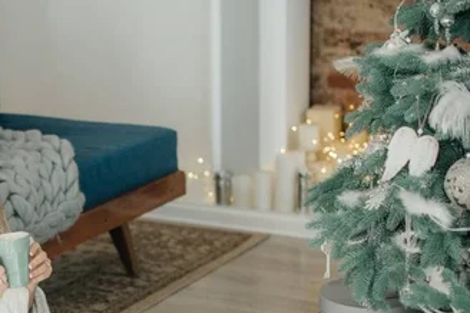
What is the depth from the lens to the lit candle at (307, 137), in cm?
424.6
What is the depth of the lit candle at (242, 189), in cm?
418.8
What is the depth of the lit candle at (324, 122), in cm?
427.7
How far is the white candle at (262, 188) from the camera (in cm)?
414.5
